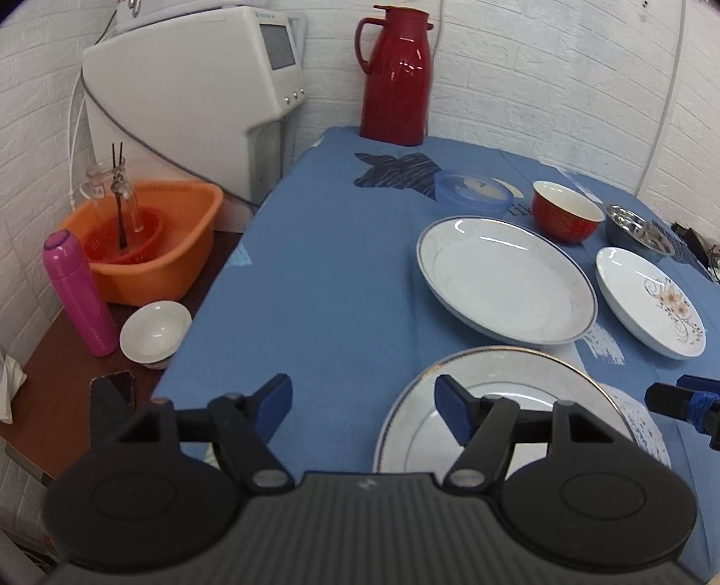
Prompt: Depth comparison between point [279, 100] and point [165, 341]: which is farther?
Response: point [279, 100]

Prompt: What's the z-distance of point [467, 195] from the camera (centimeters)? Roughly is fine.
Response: 41

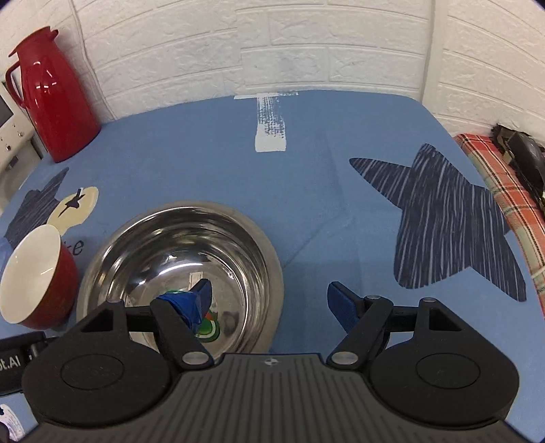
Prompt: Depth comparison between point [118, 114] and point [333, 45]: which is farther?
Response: point [118, 114]

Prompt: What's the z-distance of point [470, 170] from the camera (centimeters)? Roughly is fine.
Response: 24

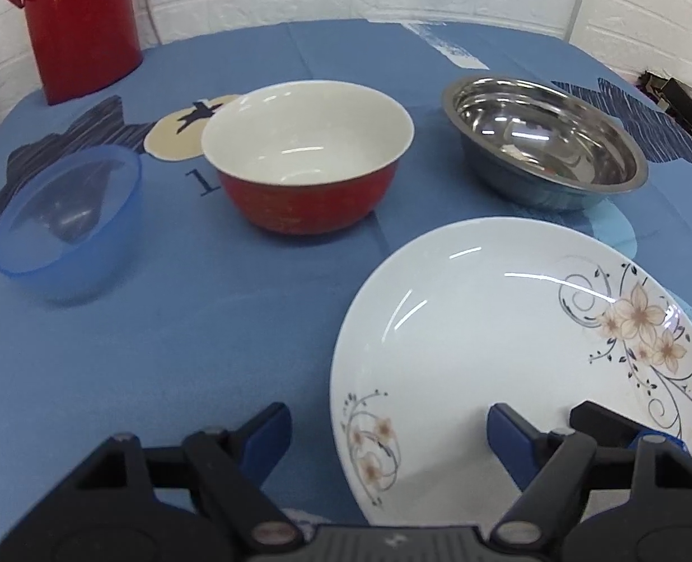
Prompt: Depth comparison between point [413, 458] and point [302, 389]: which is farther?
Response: point [302, 389]

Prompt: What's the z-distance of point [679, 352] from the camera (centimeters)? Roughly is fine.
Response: 16

